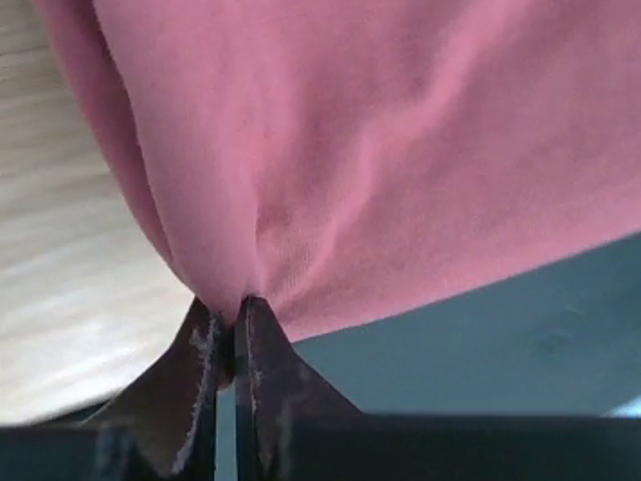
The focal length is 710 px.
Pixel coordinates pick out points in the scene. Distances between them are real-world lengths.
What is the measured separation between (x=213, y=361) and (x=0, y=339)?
0.318 ft

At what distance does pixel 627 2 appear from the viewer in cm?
18.7

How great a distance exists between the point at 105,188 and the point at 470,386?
0.17 m

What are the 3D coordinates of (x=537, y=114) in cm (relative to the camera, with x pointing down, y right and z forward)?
(-3.2, 5.4, 18.2)

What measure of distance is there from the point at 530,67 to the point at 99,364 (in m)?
0.14

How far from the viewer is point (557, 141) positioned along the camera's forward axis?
0.18m

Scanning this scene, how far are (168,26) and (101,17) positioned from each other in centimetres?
1.3

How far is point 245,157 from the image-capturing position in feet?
0.49

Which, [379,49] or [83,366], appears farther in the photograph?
[83,366]

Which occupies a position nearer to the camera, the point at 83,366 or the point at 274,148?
the point at 274,148

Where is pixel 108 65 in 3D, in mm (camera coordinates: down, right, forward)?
(-35, -42, 137)

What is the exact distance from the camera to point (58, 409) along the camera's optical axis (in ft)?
0.63

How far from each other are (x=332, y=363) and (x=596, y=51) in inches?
4.78

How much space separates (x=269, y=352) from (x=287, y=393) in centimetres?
1.7

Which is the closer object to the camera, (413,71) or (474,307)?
(413,71)

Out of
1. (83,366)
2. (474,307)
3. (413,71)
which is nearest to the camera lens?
(413,71)

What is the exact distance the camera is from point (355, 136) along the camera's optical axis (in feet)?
0.53

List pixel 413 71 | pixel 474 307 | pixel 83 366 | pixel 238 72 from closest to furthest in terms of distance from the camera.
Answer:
1. pixel 238 72
2. pixel 413 71
3. pixel 83 366
4. pixel 474 307

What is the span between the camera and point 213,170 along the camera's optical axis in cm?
14.0

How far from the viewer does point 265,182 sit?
0.15 m

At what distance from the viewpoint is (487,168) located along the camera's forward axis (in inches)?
6.93

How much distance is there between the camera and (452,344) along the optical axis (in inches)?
10.33

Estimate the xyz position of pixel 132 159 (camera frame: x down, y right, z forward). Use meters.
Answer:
(-0.017, -0.038, 0.141)
